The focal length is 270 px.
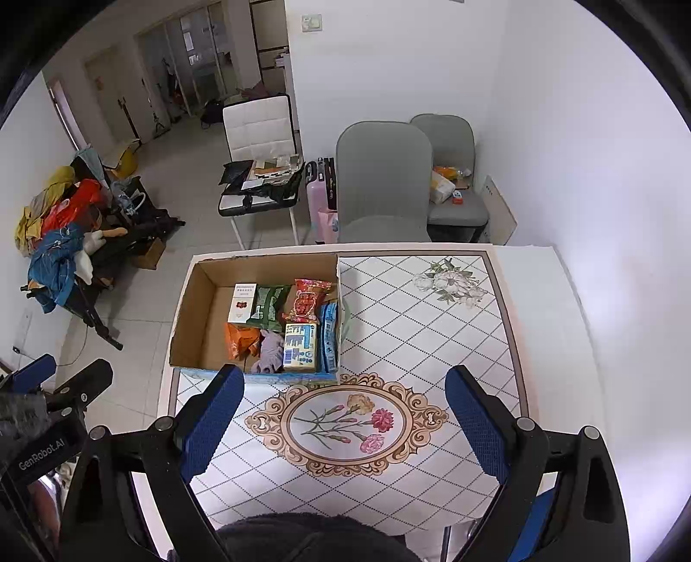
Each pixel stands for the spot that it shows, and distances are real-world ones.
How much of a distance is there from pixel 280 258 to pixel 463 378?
50.8cm

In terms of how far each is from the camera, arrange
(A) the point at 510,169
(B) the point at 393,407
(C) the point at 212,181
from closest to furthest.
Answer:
1. (B) the point at 393,407
2. (A) the point at 510,169
3. (C) the point at 212,181

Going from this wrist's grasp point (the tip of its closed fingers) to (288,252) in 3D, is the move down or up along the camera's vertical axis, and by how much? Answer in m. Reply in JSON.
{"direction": "up", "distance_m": 0.145}

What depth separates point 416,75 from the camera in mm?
933

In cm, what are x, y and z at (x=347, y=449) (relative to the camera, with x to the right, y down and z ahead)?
(0.7, 30.4, 45.6)

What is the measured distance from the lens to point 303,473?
0.430 m

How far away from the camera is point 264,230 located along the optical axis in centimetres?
174.2

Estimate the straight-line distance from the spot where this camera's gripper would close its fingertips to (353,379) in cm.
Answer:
42.6

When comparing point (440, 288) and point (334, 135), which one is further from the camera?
point (334, 135)

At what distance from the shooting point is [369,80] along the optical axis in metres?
0.980

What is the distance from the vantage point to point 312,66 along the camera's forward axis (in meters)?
0.912

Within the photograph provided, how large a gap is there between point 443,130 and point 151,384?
215.0cm

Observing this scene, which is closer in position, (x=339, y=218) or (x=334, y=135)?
(x=339, y=218)

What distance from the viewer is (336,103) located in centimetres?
109.6

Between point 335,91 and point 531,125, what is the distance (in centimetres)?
91.8

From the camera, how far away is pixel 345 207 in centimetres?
109.3

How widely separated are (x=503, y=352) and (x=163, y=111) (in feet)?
17.677

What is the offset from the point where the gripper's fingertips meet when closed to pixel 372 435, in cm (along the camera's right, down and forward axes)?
(5.7, 24.4, 33.9)

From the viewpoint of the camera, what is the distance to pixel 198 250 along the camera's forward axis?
5.540ft

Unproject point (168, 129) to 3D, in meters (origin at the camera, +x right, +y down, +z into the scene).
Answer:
(-2.990, -2.807, 3.182)

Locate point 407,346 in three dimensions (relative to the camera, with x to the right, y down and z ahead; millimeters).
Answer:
(139, 117, 561)

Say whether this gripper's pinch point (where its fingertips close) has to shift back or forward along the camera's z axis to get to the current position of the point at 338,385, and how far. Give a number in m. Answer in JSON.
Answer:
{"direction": "forward", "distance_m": 0.395}

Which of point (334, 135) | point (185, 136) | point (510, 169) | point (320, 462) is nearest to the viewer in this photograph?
point (320, 462)

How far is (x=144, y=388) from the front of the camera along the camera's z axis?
3.883 feet

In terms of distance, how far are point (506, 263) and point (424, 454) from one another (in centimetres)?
56.0

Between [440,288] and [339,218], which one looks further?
[339,218]

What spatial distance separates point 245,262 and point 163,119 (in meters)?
4.813
